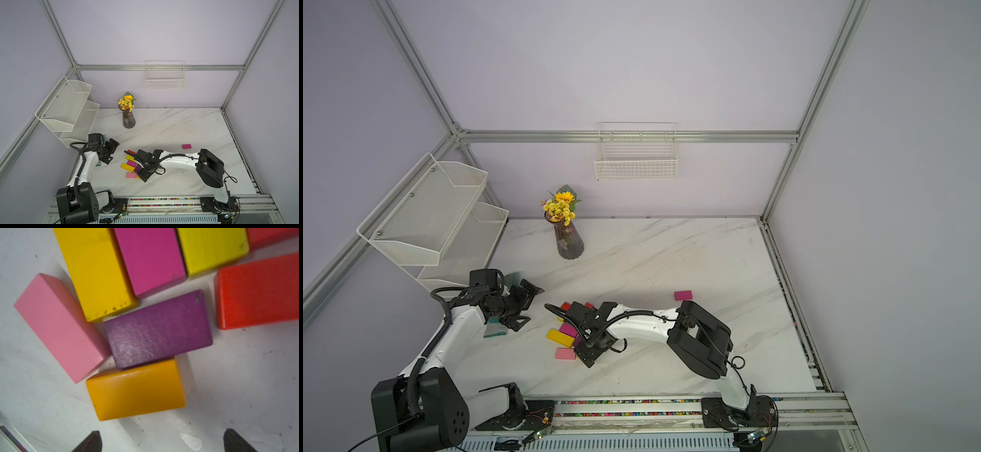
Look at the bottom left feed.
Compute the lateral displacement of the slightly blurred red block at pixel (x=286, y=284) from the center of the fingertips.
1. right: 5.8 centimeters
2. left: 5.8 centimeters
1. right: 5.8 centimeters
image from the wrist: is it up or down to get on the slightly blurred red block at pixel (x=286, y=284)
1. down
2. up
2. up
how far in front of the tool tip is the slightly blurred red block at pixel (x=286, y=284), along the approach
1.3 centimeters
